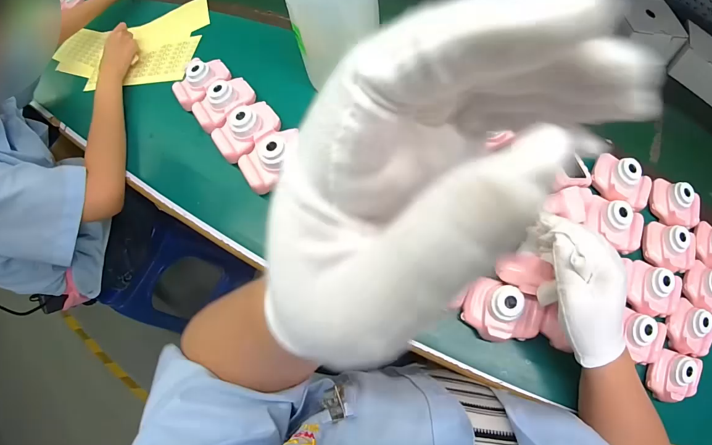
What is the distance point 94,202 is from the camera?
405 mm

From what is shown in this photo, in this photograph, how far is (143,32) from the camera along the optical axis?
54.4 centimetres

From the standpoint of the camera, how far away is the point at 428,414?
23.8cm

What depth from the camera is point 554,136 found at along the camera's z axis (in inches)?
2.34

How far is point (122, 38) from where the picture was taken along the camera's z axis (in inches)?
19.46

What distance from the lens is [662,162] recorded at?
1.344ft

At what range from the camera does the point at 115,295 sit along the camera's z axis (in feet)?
2.315
